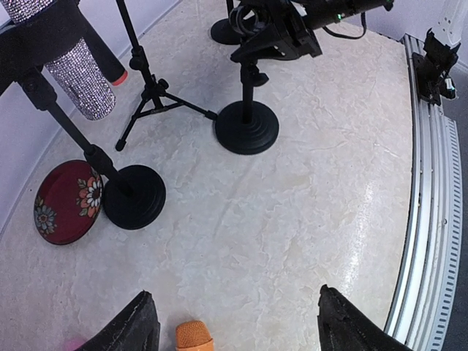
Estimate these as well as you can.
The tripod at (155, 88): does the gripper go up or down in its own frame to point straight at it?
You'd move up.

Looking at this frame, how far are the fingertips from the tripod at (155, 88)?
40.9 centimeters from the fingertips.

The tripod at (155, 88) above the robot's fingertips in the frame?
Yes.

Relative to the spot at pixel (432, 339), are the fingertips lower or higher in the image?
In the image, the fingertips appear higher than the spot at pixel (432, 339).

